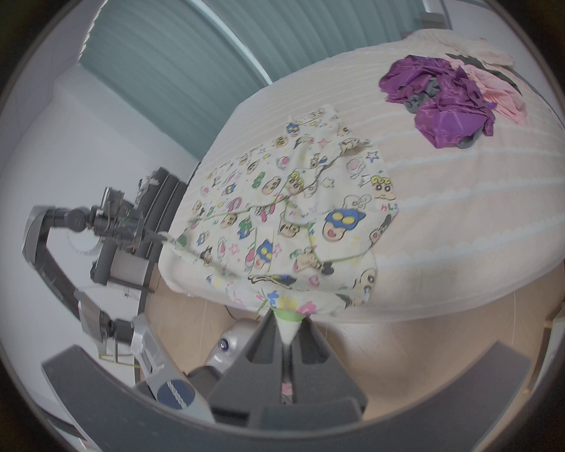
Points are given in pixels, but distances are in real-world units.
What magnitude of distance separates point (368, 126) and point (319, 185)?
191 millimetres

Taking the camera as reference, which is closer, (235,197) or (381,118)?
(381,118)

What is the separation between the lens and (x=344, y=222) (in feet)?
0.58

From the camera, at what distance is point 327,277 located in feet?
0.60

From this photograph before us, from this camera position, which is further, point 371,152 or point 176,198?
point 176,198

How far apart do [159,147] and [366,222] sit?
8.396 ft

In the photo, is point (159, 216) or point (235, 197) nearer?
point (235, 197)

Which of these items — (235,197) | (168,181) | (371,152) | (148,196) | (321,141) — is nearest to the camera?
(371,152)

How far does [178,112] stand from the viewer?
4.671 feet

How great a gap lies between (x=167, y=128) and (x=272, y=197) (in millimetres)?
2413

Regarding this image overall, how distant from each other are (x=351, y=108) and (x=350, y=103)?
3.4 centimetres

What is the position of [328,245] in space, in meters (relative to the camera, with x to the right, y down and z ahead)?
(0.057, 0.023, 0.181)

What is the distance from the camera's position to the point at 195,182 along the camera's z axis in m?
0.69

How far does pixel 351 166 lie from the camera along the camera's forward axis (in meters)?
0.24

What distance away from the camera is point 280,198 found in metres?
0.28

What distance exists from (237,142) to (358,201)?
0.61 meters

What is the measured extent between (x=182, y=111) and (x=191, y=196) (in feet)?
5.83

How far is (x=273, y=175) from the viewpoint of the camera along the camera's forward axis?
34.6cm

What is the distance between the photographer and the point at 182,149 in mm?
1915

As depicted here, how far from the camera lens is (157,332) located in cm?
108.6

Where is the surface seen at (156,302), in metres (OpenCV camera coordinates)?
(-1.426, 0.869, 1.303)

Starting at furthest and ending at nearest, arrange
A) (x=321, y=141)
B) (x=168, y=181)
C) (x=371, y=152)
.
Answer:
1. (x=168, y=181)
2. (x=321, y=141)
3. (x=371, y=152)

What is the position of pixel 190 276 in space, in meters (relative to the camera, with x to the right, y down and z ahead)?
(-0.258, 0.141, 0.376)
